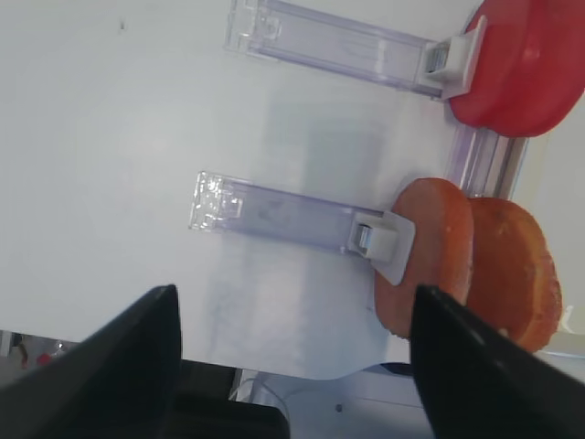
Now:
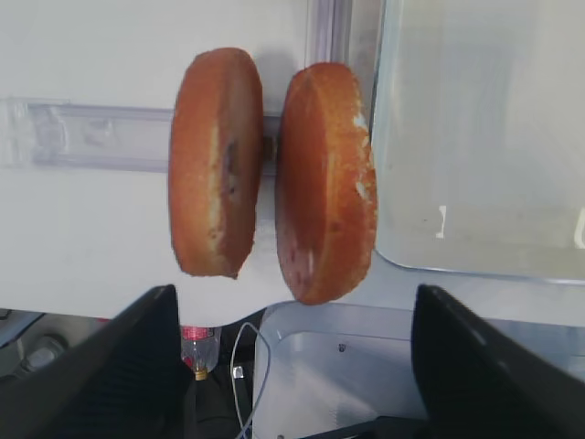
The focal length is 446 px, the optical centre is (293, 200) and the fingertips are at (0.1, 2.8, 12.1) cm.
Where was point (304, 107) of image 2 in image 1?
[493, 229]
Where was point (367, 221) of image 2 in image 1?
[556, 315]
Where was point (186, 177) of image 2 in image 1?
[456, 272]
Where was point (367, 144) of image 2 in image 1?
[552, 263]
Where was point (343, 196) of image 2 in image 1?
[544, 297]
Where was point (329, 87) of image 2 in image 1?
[525, 222]
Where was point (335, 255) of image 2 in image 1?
[536, 335]
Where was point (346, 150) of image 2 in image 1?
[545, 267]
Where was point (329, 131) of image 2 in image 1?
[533, 253]
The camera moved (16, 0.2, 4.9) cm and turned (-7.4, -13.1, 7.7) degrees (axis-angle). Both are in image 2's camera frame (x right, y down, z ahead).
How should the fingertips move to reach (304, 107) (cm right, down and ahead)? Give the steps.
In image 1: (493, 229)
Lens distortion: small
Without the rotation = (493, 229) rotated by (7.4, 13.1, -7.7) degrees = (632, 132)
Disparity in x = 632 - 304 = 328 px
Pixels from centre = 632 - 293 = 339 px
Depth = (focal length * move right - pixels from centre * move ahead) / disparity = (446 * 16 - 339 * 4.9) / 328 = (7136 - 1661.1) / 328 = 5474.9 / 328 = 16.7 cm
Right of the camera = (x - centre x) * depth / focal length = (304 - 293) * 16.7 / 446 = 0.4 cm
Down from the camera = (y - centre y) * depth / focal length = (107 - 200) * 16.7 / 446 = -3.5 cm
From the fingertips = (right, down, depth) - fingertips = (0.4, -3.5, 16.7) - (0.1, 2.8, 12.1) = (0.3, -6.3, 4.6) cm
Between the fingers? no
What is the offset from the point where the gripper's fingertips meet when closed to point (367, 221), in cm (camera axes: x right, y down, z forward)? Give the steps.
In image 1: (556, 315)
Lens distortion: small
Without the rotation = (556, 315) rotated by (7.4, 13.1, -7.7) degrees = (722, 222)
Disparity in x = 722 - 367 = 355 px
Pixels from centre = 722 - 293 = 429 px
Depth = (focal length * move right - pixels from centre * move ahead) / disparity = (446 * 16 - 429 * 4.9) / 355 = (7136 - 2102.1) / 355 = 5033.9 / 355 = 14.2 cm
Right of the camera = (x - centre x) * depth / focal length = (367 - 293) * 14.2 / 446 = 2.4 cm
Down from the camera = (y - centre y) * depth / focal length = (221 - 200) * 14.2 / 446 = 0.7 cm
From the fingertips = (right, down, depth) - fingertips = (2.4, 0.7, 14.2) - (0.1, 2.8, 12.1) = (2.3, -2.1, 2.1) cm
Between the fingers? no
